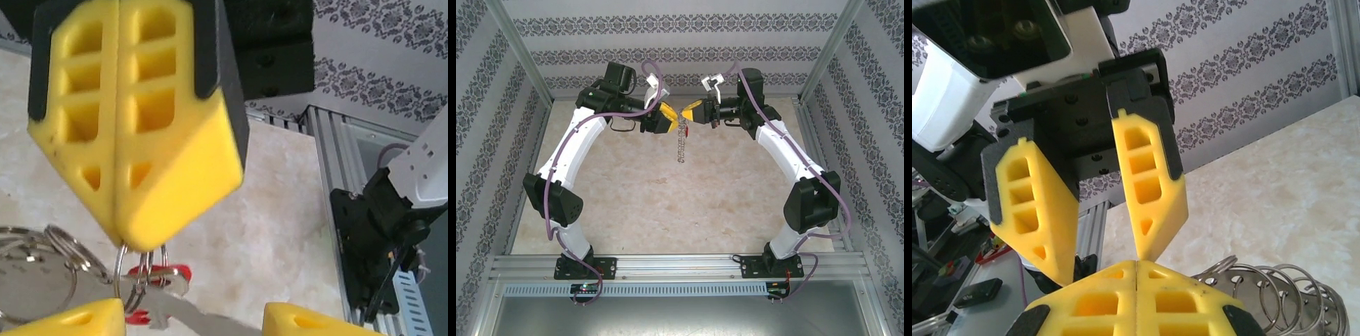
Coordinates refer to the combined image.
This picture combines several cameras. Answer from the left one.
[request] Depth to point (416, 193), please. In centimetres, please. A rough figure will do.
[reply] 48 centimetres
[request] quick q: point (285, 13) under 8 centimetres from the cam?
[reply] no
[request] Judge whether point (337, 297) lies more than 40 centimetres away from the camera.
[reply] yes
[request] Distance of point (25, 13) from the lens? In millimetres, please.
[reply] 130 millimetres
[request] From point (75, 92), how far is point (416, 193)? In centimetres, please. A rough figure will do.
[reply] 46 centimetres
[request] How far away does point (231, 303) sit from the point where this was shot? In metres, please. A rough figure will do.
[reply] 0.48 metres
